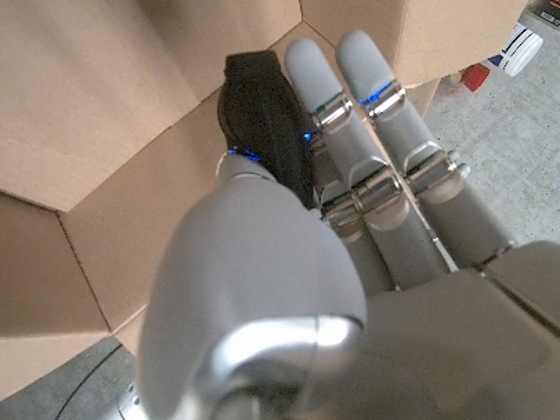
<question>How far away does the spot at (x=343, y=7) sit from the point where this was shot? Tell me briefly.</question>
<answer>Estimated at 25.6 cm.</answer>
<question>How far is the spot at (x=209, y=79) from me, looking through this camera? Tell me briefly.</question>
<answer>Approximately 30.8 cm.</answer>
<question>Is distance camera to the spot at (x=115, y=178) smaller than 10 cm?</question>
<answer>No.</answer>
<question>Give me the range from the camera to the spot at (x=557, y=89). Tell me briefly.</question>
<answer>Somewhere near 98.5 cm.</answer>
<question>what depth is the spot at (x=4, y=347) at
Answer in a sentence.</question>
<answer>The camera is 19.5 cm from the spot at (x=4, y=347).</answer>
